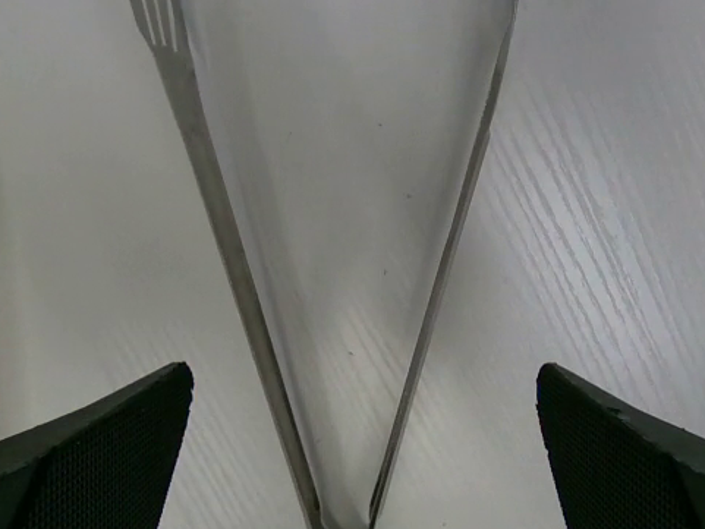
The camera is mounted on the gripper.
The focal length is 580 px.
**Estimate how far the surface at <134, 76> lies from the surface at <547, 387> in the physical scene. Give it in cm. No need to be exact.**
Estimated: 19 centimetres.

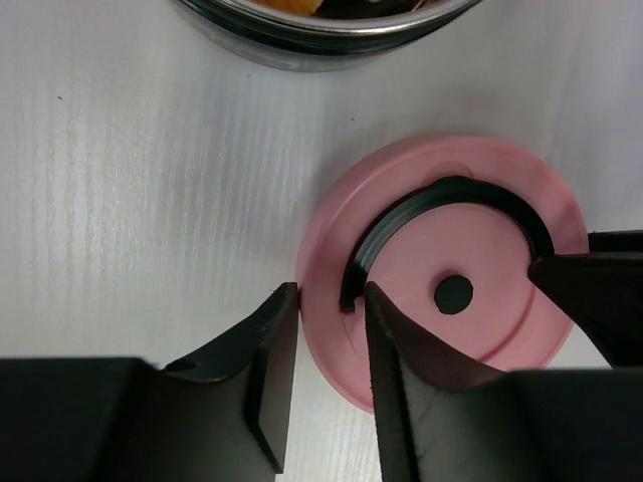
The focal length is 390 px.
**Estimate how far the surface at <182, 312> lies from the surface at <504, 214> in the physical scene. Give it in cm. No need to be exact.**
Estimated: 13 centimetres.

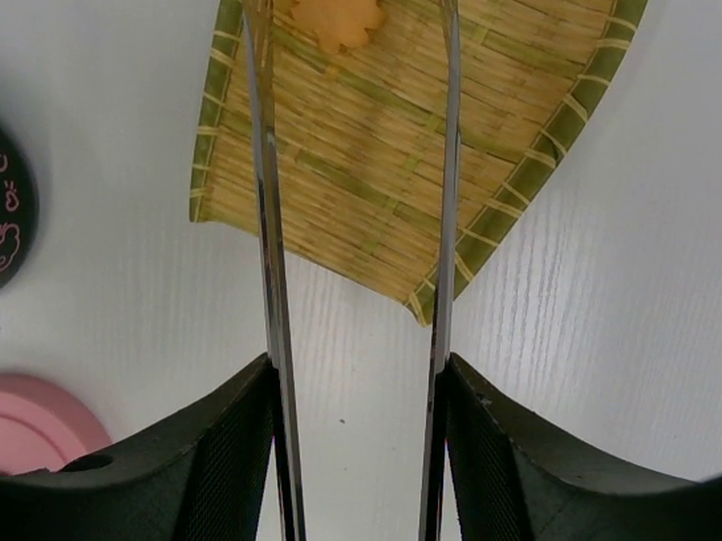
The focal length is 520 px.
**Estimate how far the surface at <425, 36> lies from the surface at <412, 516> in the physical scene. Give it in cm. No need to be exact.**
Estimated: 26 centimetres.

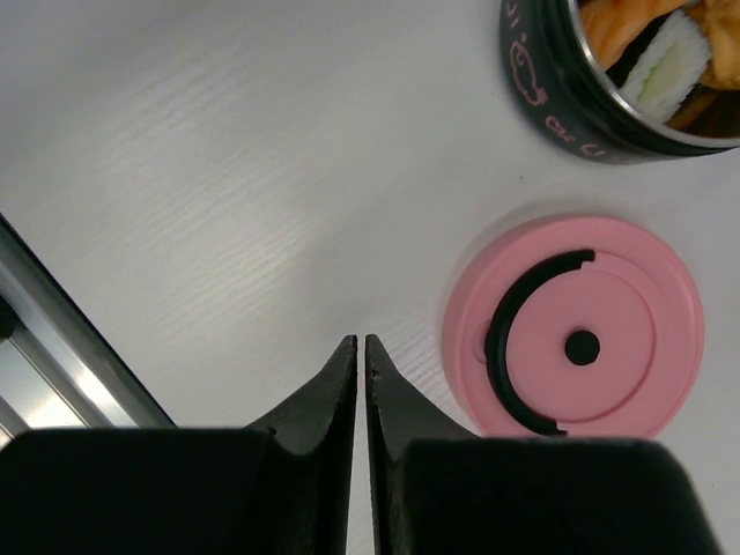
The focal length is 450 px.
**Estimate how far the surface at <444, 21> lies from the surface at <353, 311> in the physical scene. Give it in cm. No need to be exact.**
Estimated: 14 centimetres.

